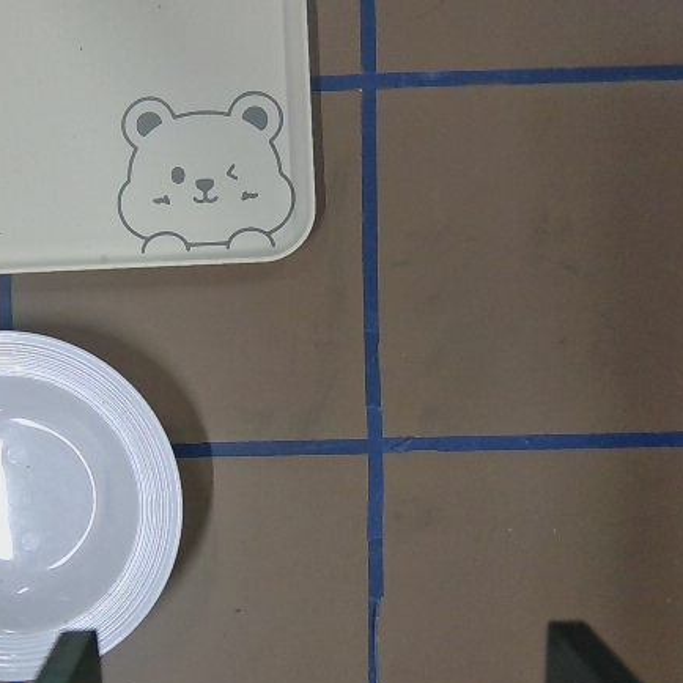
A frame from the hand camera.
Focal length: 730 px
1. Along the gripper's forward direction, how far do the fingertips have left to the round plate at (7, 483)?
About 31.9 cm
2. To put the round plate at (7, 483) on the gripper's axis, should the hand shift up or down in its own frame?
Down
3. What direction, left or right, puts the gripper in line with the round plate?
Left
